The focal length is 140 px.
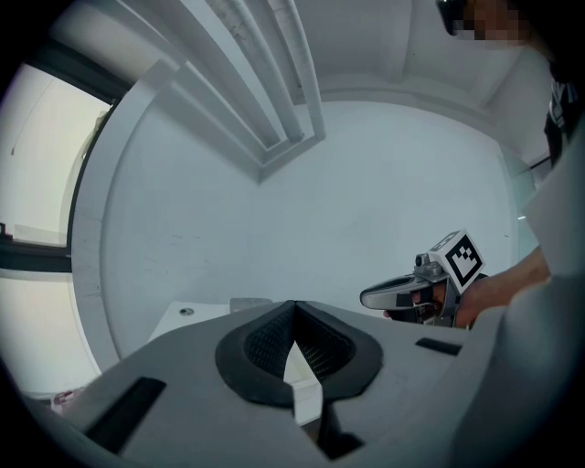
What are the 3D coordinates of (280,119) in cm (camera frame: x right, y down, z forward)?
(-9.4, -83.1, 83.0)

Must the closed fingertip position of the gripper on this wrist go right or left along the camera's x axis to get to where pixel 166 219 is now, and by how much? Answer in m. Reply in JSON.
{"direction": "left", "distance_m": 0.565}

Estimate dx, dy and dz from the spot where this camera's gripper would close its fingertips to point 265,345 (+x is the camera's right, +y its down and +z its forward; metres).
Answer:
(-0.023, 0.008, -0.047)

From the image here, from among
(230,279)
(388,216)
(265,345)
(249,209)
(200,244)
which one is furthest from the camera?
(249,209)

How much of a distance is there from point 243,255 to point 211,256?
29.9 centimetres

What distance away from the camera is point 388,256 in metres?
0.747

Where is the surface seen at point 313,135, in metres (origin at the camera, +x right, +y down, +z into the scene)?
(0.174, -0.820, 1.006)

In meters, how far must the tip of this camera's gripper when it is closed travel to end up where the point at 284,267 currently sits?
0.863

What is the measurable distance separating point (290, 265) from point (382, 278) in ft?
1.991

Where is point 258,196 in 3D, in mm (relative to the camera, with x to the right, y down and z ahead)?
(-289, -311, 1100)

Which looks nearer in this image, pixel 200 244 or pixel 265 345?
pixel 265 345

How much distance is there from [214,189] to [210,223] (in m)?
0.197

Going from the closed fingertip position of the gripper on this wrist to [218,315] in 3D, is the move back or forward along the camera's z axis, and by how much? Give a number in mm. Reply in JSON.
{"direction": "forward", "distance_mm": 405}

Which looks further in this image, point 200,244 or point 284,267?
point 284,267

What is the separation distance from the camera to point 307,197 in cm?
95.9

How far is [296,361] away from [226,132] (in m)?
1.174

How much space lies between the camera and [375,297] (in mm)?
180

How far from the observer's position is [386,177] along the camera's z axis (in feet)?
2.612

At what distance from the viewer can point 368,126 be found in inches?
34.14

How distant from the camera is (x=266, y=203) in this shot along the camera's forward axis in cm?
106.3

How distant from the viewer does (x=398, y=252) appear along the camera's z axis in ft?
2.396

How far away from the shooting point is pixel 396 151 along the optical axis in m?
0.783

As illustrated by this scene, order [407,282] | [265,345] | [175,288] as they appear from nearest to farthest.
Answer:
[265,345]
[407,282]
[175,288]

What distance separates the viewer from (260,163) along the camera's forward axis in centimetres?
110.3

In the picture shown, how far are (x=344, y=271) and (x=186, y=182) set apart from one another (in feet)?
3.307

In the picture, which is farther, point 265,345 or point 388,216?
point 388,216

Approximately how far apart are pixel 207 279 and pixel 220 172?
644 mm
